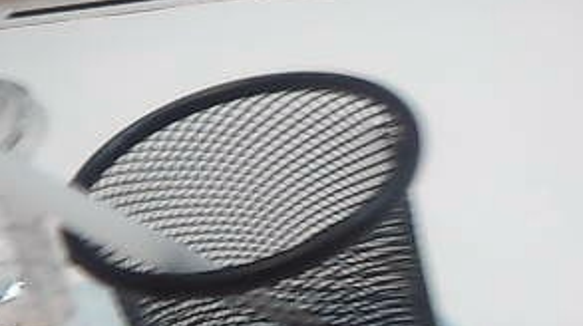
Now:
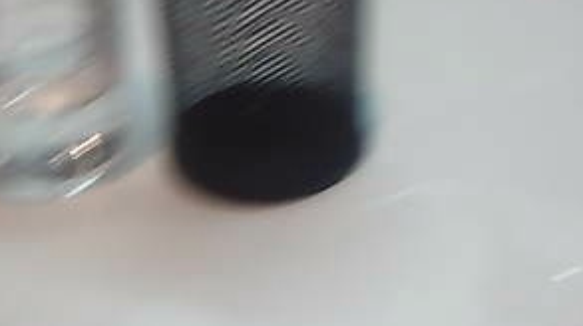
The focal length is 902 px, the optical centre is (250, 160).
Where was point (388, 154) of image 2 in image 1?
out of view
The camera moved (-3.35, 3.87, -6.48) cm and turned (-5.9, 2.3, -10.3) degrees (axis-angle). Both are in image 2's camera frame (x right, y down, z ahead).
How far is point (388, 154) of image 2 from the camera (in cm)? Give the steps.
Same point in image 1: out of view, so can't triangulate
Depth by eye ≈ 36.0 cm
